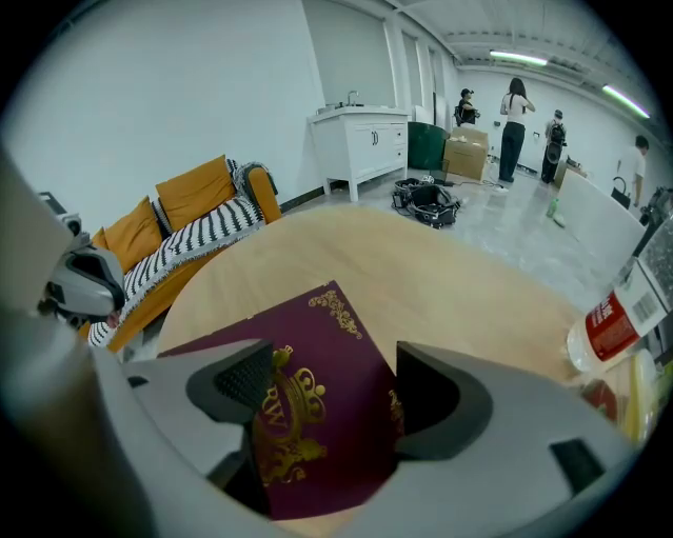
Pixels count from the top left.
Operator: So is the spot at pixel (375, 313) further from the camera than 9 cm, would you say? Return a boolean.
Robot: true
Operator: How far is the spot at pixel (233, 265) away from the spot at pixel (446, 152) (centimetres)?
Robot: About 280.1 cm, straight-line.
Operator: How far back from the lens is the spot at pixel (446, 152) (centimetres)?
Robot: It's 168.0 cm away.
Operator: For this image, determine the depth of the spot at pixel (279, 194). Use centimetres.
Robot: 140.5 cm.
